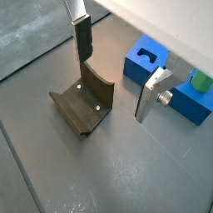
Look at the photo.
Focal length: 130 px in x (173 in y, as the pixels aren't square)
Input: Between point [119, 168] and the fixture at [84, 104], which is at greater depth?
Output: fixture at [84, 104]
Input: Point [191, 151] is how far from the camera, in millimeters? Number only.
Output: 296
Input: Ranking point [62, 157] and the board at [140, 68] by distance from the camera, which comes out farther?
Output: board at [140, 68]
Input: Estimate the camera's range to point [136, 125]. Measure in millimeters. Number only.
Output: 323
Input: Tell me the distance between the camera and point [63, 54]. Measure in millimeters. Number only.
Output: 437
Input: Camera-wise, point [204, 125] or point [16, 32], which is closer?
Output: point [204, 125]
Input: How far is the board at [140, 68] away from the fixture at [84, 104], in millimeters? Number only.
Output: 167
